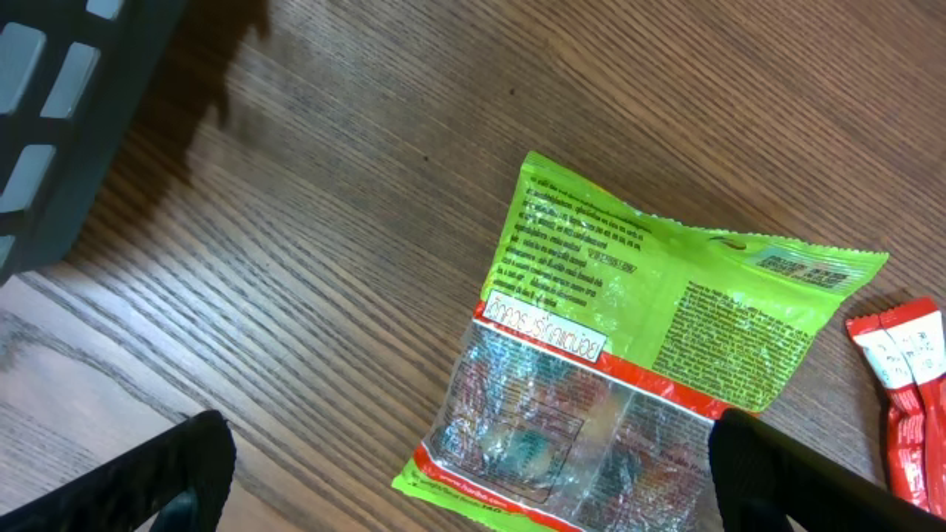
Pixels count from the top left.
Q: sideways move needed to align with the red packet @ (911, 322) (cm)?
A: 18.7 to the right
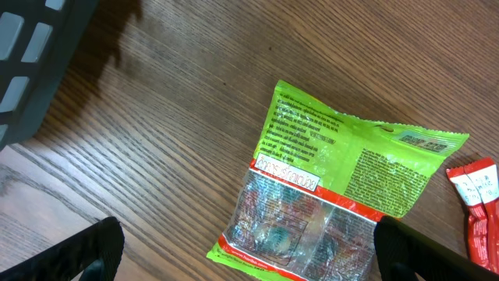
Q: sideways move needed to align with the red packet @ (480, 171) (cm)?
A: 18.7 to the right
